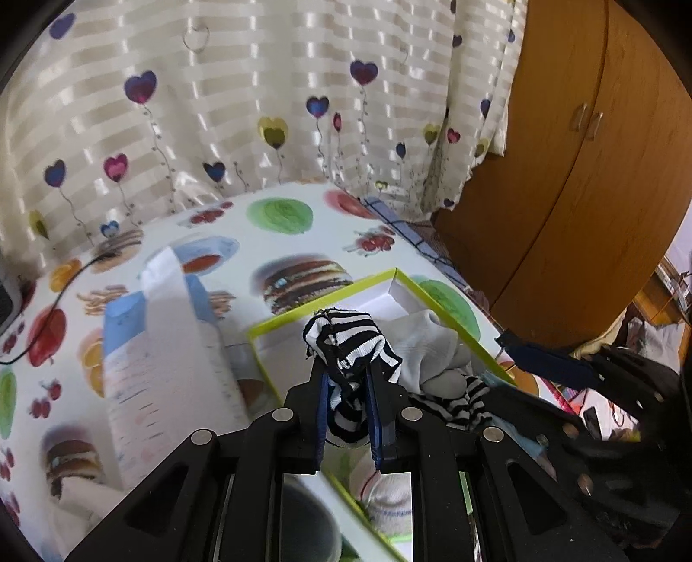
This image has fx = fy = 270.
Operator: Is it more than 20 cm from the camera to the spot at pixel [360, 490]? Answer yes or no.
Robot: No.
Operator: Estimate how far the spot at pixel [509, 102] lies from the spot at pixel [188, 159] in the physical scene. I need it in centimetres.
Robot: 89.7 cm.
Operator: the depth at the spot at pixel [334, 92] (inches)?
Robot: 17.5 in.
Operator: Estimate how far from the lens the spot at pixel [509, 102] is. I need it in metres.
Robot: 0.556 m.
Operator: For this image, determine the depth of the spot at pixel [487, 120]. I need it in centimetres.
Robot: 58.2 cm.
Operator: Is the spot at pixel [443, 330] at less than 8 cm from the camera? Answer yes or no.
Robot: No.
